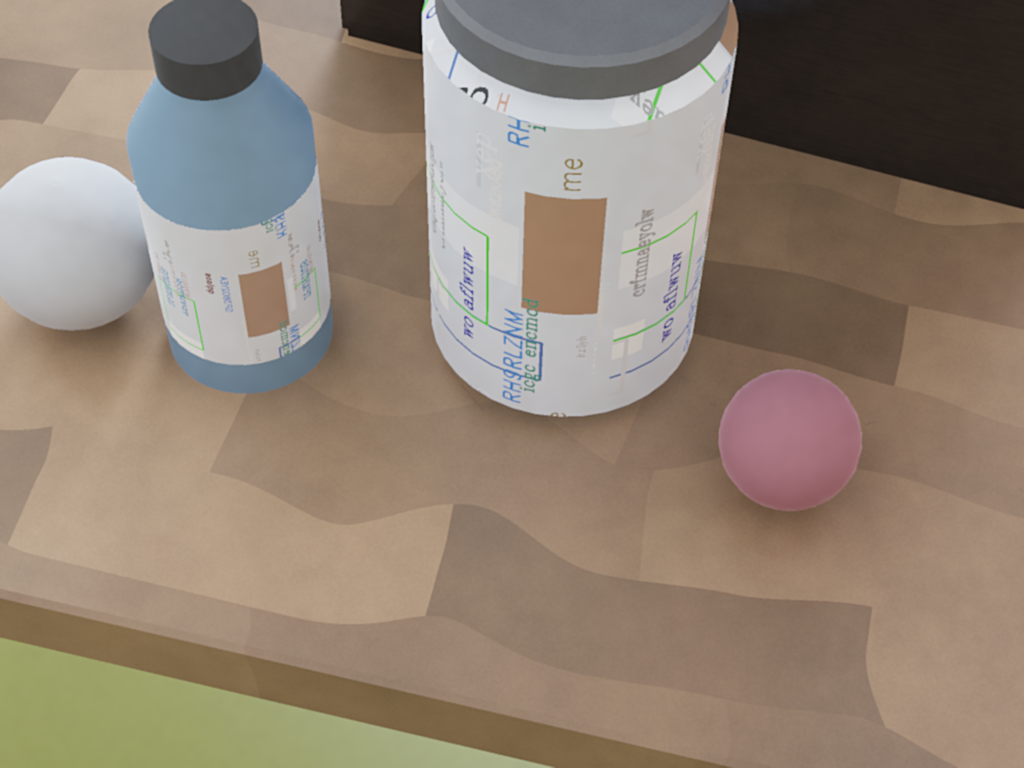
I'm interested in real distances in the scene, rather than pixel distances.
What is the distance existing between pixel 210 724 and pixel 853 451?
88.6cm

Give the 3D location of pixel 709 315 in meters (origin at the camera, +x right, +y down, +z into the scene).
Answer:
(0.066, -0.023, 0.582)

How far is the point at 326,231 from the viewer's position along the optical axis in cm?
60.3

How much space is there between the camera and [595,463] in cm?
54.4

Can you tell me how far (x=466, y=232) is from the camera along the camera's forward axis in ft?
1.64

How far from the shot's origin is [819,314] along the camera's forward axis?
58.3 centimetres

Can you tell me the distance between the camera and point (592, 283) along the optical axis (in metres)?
0.50

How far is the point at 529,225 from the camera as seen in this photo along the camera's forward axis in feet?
1.58

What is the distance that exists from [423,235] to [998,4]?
0.673 ft

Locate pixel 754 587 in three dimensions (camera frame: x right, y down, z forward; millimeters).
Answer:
(72, 61, 516)

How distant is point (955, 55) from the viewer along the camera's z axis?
575 mm

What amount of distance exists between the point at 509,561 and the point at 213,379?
0.12 metres

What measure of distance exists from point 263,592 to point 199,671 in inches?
1.25

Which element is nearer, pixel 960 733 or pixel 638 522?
pixel 960 733

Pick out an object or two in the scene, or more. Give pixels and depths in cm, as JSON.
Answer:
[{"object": "ball", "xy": [72, 244], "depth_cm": 53.3}]

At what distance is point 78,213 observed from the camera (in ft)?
1.75

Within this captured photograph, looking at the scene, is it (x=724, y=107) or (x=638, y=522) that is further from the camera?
(x=638, y=522)

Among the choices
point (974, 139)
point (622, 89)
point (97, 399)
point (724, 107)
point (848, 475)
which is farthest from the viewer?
point (974, 139)
